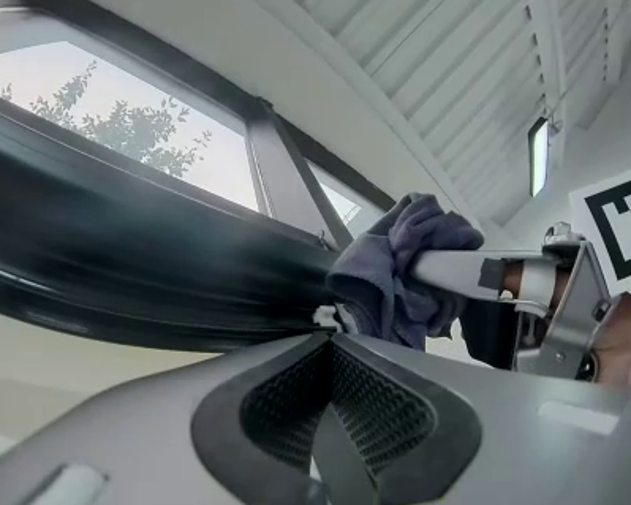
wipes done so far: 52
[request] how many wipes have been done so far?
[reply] 52 wipes have been done so far.
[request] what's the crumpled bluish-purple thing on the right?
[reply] it's a bunched-up cloth.
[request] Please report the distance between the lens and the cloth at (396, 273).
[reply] about 17.0 cm
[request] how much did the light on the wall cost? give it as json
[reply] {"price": null, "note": "can't tell the price from a photo"}
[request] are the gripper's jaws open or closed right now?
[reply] closed or nearly closed
